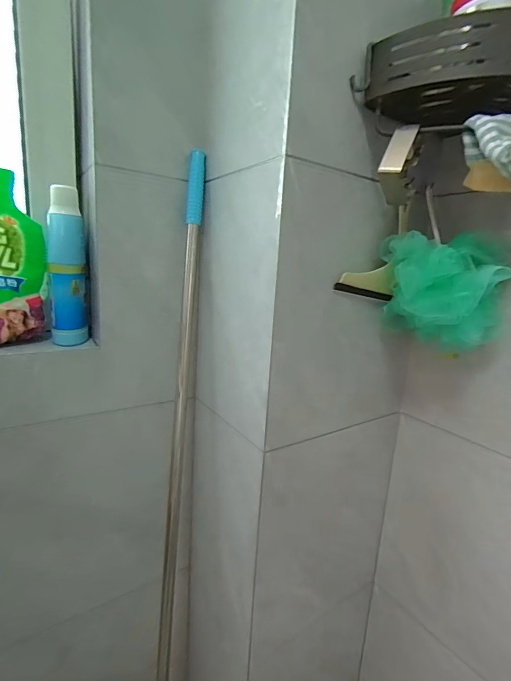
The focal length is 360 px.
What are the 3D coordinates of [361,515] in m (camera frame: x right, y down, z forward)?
(0.203, 0.336, 0.693)

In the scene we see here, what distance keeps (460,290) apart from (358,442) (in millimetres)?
309

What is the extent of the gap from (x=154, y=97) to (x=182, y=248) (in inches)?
9.07

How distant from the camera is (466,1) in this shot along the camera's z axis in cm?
42.5

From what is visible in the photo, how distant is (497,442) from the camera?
0.572m

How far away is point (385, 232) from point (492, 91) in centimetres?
20.8

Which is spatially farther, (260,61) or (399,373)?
(399,373)

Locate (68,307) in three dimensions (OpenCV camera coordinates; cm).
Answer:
(-31.2, -5.5, 60.1)

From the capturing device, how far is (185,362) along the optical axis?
620 mm

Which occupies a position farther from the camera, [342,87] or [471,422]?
[471,422]

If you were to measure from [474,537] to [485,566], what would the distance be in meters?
0.049

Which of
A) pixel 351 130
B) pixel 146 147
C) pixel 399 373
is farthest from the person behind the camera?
pixel 399 373

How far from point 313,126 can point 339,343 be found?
30.3 centimetres

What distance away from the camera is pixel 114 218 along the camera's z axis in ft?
1.888

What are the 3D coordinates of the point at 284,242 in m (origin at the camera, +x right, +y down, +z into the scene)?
(0.038, -0.128, 0.471)

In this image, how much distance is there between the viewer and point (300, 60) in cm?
42.9

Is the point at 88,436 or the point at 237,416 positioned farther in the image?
the point at 88,436

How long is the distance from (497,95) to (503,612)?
77.5 centimetres

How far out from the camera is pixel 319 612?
70.5cm

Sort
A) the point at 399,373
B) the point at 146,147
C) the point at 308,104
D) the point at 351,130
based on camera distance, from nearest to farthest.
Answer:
the point at 308,104
the point at 351,130
the point at 146,147
the point at 399,373

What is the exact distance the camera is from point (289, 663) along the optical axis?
0.690 metres

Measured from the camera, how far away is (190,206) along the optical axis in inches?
23.87

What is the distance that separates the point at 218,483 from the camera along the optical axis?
67.0 cm
